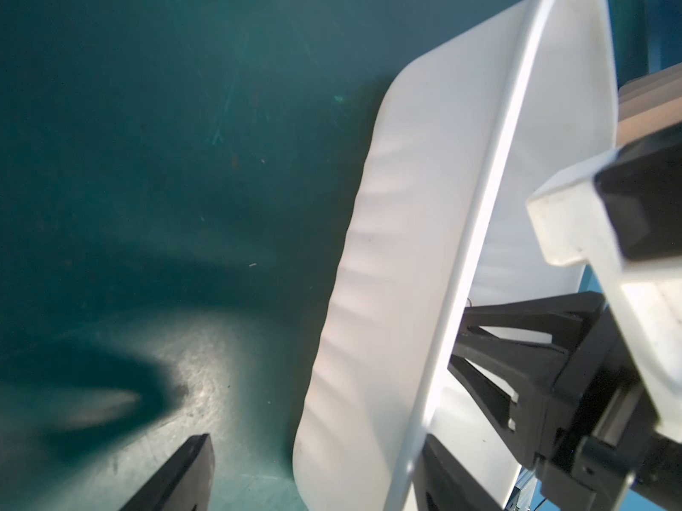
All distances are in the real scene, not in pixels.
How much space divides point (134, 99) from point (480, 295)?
0.22 meters

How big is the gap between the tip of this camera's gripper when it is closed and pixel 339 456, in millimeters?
21

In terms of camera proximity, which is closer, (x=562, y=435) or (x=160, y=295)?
(x=160, y=295)

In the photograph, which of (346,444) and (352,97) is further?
(352,97)

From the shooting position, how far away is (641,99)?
1.309 ft

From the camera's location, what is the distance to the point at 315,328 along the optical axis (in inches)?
5.40

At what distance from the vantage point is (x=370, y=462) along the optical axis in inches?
3.53

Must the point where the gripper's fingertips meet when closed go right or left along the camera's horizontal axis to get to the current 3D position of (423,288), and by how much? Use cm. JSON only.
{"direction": "right", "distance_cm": 3.4}

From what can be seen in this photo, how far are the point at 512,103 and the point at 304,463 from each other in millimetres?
147

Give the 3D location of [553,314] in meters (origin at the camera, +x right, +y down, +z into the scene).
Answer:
(0.113, 0.030, 0.165)

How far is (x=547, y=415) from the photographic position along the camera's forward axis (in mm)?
133

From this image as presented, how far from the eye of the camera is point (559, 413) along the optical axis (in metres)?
0.13

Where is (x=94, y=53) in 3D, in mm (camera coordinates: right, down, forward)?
(-62, -48, 69)

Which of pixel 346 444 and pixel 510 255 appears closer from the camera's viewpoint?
pixel 346 444

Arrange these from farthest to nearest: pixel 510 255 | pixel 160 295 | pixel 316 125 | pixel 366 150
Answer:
pixel 510 255 > pixel 366 150 > pixel 316 125 > pixel 160 295

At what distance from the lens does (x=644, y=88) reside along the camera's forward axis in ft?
1.32

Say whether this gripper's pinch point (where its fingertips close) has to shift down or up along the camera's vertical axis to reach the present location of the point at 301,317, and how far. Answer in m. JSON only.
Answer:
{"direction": "up", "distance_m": 0.029}

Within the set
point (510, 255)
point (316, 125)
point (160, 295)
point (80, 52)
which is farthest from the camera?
point (510, 255)

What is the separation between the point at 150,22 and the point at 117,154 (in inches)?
1.36

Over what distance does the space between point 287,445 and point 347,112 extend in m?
0.15

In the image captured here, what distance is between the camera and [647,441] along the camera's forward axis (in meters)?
0.12

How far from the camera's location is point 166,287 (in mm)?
89

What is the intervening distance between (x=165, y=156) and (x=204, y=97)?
0.02m

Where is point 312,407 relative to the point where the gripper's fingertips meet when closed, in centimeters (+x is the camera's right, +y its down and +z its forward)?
(-0.4, 0.9, 3.4)

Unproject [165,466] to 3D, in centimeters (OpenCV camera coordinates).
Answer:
(-4.7, 5.2, 6.8)

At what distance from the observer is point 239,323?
0.11 meters
